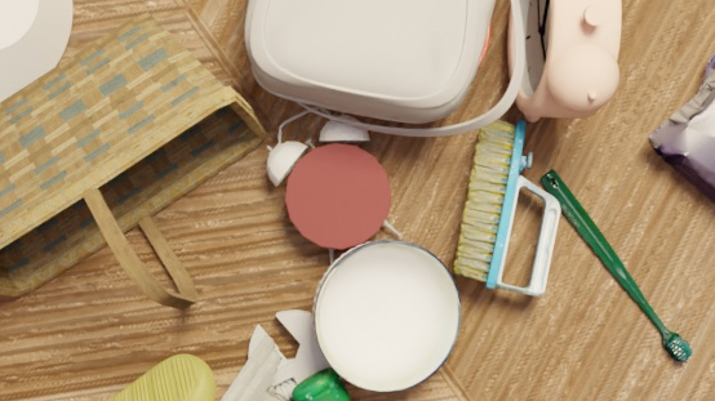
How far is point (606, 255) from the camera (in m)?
0.95
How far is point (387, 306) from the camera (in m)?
0.90
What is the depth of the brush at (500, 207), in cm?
94.0
